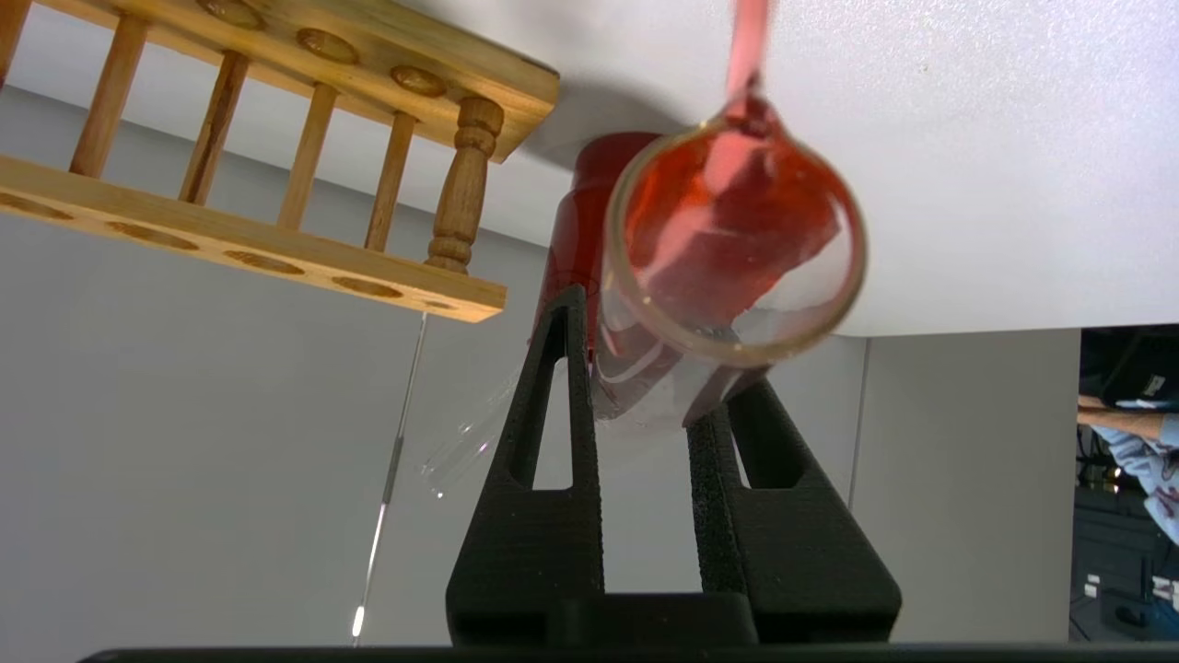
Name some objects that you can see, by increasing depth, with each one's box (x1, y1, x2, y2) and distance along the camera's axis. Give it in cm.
- wooden test tube rack: [0, 0, 559, 322], 20.0 cm
- red bottle: [534, 133, 660, 363], 23.6 cm
- clear glass tube: [421, 369, 519, 499], 41.7 cm

